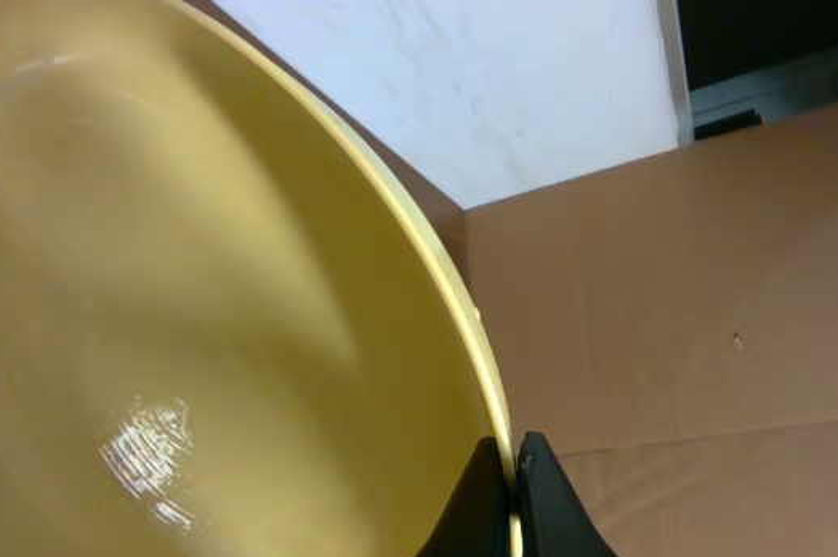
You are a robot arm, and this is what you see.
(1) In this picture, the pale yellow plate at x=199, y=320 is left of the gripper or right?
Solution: left
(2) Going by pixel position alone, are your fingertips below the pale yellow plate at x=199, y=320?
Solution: yes
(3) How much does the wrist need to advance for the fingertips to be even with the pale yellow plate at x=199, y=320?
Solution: 4.8 cm
